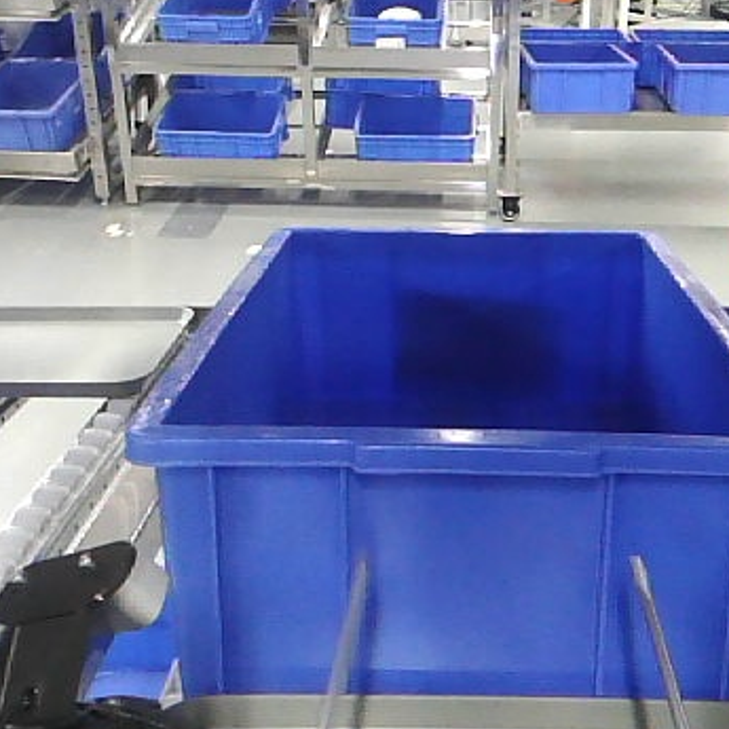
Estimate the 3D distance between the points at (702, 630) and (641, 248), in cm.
45.2
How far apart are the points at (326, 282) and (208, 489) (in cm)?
45.1
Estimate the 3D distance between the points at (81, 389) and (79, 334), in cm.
18.3
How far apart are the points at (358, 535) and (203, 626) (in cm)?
10.2
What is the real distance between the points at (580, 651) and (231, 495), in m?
0.205
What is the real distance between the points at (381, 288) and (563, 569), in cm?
46.7
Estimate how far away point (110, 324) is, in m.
1.217
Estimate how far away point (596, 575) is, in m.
0.548
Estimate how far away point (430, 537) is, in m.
0.546
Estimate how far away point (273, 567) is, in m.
0.550
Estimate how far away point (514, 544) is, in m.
0.544
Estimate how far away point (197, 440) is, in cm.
51.3
